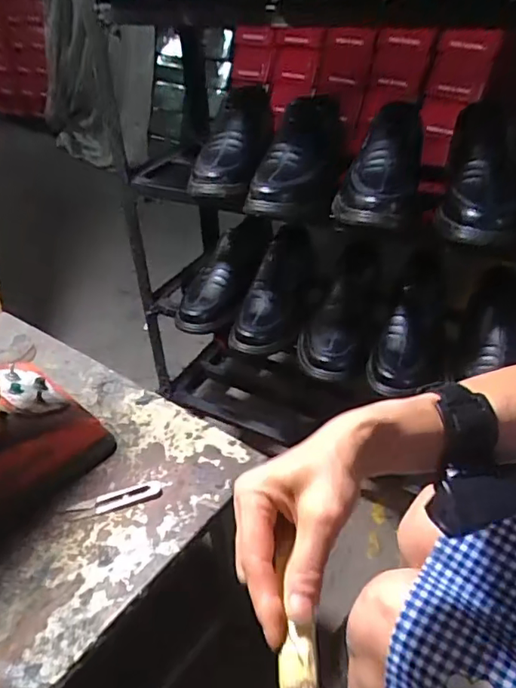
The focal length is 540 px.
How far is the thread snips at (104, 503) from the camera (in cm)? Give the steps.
Opposite edges: (60, 514), (162, 486)
True size across the line of sight: about 11.7 cm
Apparent size = sqrt((162 - 60)^2 + (514 - 486)^2) = 106 px
Distance = focal length * true size / apparent size = 540 * 11.7 / 106 = 59.6 cm
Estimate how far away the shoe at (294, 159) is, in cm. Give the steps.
Opposite edges: (321, 95), (283, 221)
True size across the line of sight: about 18.4 cm
Apparent size = sqrt((321 - 283)^2 + (221 - 95)^2) = 132 px
Distance = focal length * true size / apparent size = 540 * 18.4 / 132 = 75.3 cm
